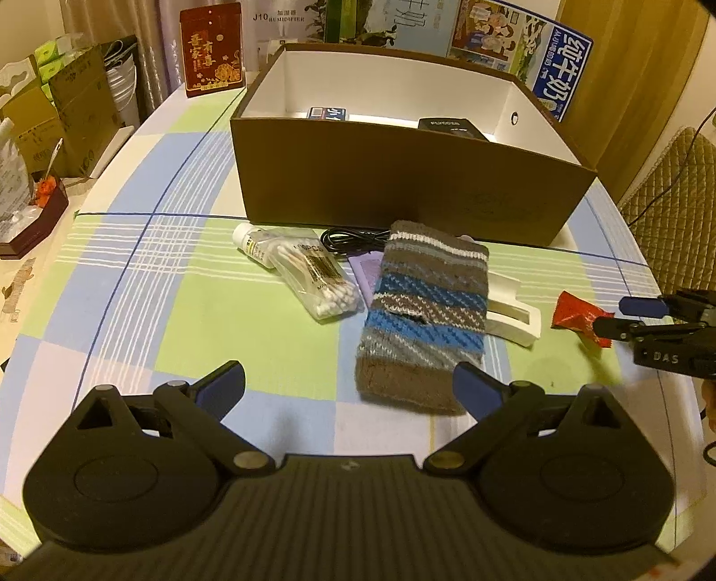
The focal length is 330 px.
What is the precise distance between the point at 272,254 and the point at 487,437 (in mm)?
239

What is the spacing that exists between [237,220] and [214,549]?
0.322m

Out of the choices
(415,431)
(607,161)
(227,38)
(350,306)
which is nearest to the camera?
(415,431)

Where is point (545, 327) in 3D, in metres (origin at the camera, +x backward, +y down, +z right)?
(-0.281, 0.042, 0.190)

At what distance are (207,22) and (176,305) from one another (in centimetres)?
46.6

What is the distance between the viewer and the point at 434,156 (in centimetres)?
25.2

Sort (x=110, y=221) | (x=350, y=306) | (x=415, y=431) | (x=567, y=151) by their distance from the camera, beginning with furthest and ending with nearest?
1. (x=110, y=221)
2. (x=567, y=151)
3. (x=350, y=306)
4. (x=415, y=431)

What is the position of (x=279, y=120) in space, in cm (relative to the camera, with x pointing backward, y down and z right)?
(-22.8, -12.4, -5.4)

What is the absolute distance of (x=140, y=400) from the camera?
8.3 centimetres

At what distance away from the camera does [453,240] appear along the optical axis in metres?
0.266

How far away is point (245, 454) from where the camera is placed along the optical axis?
62 millimetres

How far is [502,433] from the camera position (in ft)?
0.225

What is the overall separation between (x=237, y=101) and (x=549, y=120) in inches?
18.40

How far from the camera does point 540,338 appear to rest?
0.273 metres

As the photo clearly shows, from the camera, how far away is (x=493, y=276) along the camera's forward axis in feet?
0.869

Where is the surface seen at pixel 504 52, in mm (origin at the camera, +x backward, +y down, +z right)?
(-444, -414, 276)

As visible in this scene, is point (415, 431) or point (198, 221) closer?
point (415, 431)

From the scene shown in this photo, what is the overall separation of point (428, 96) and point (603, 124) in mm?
592

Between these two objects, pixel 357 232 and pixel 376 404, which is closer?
pixel 376 404

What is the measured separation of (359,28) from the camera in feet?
1.342

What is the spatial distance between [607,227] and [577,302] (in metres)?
0.217

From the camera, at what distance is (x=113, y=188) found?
34.2 cm

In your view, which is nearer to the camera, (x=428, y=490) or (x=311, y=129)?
(x=428, y=490)
